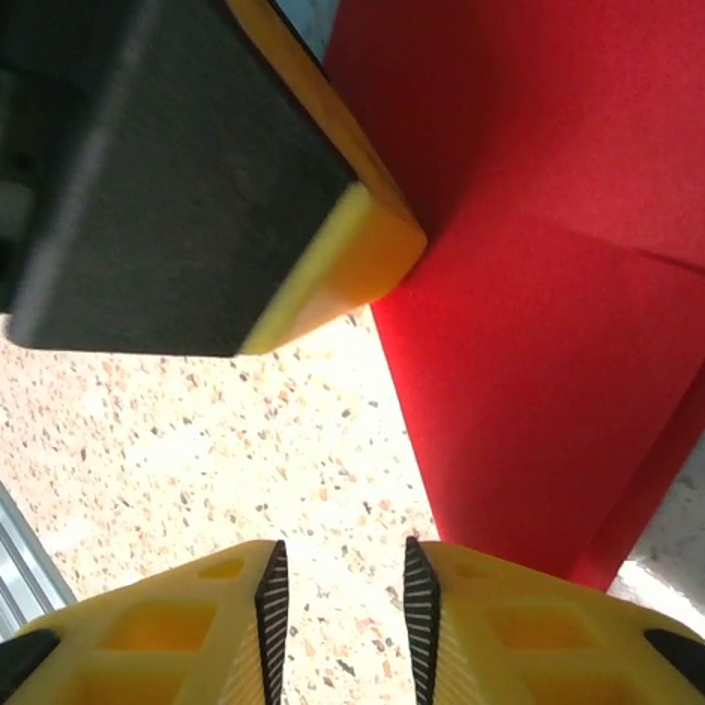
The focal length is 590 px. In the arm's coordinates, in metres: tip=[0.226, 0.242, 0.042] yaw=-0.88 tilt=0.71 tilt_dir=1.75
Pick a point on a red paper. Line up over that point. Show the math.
Red paper: at (638, 119)
Going straight down, the gripper lands at: (450, 499)
Offset right in the picture ≈ 0.033 m
Offset up in the picture ≈ 0.069 m
Picture right, in the arm's axes = (cos(yaw), sin(yaw)) = (cos(-0.88), sin(-0.88)) = (0.637, -0.771)
Picture up, in the arm's axes = (-sin(yaw), cos(yaw)) = (0.771, 0.637)
Move = offset right * picture right + offset up * picture up = 0.033 * (0.637, -0.771) + 0.069 * (0.771, 0.637) = (0.074, 0.019) m
Goal = tip + move = (0.226, 0.242) + (0.074, 0.019) = (0.300, 0.261) m
Distance to move = sqrt(0.074^2 + 0.019^2) = 0.076 m
Lined up before the move (within 0.02 m)? 0.076 >= 0.02, so no
